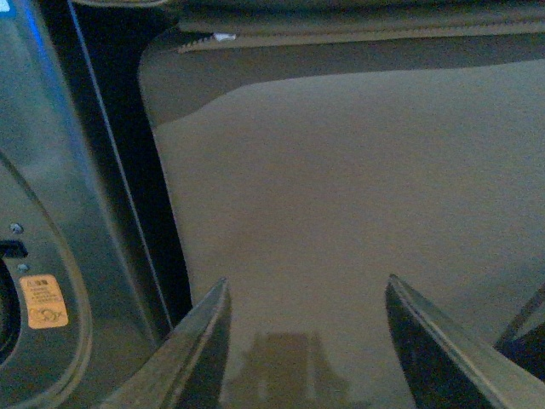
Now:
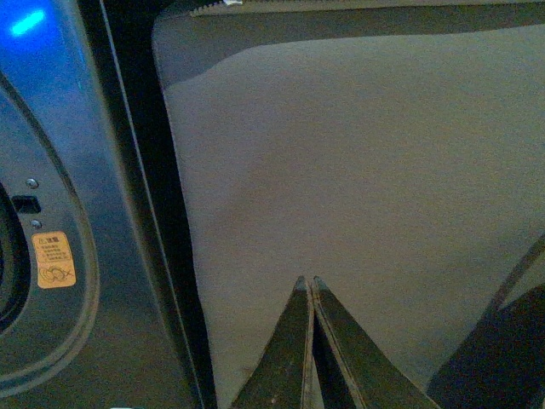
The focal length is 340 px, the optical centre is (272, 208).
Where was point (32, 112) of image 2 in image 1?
[12, 158]
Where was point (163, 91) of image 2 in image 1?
[153, 131]
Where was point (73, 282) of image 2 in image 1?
[66, 322]
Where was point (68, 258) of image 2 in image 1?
[59, 300]
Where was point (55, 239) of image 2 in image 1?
[44, 282]
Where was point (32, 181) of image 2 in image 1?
[16, 226]
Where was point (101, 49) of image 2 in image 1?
[84, 92]
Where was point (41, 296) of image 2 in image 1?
[33, 336]
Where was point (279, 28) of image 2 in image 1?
[277, 65]
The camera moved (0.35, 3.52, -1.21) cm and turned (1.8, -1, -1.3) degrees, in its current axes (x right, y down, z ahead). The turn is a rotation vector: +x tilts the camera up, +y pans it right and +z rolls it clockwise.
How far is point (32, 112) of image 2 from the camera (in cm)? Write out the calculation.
Same point in image 1: (12, 158)
Lens distortion: small
Without the rotation = (12, 158) rotated by (-1.8, 1, 1.3) degrees = (23, 164)
Parallax in y = 164 − 112 = 52 px
Pixels from centre = 164 − 208 = -44 px
Depth = (focal length × move down − pixels from centre × move ahead) / parallax = (340 × 3.52 − (-44) × (-1.21)) / 52 = (1196.8 − 53.24) / 52 = 1143.56 / 52 = 22.0 cm
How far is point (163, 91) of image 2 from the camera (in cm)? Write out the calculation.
Same point in image 1: (153, 131)
Lens distortion: small
Without the rotation = (153, 131) rotated by (-1.8, 1, 1.3) degrees = (162, 140)
Parallax in y = 140 − 91 = 49 px
Pixels from centre = 140 − 208 = -68 px
Depth = (focal length × move down − pixels from centre × move ahead) / parallax = (340 × 3.52 − (-68) × (-1.21)) / 49 = (1196.8 − 82.28) / 49 = 1114.52 / 49 = 22.7 cm
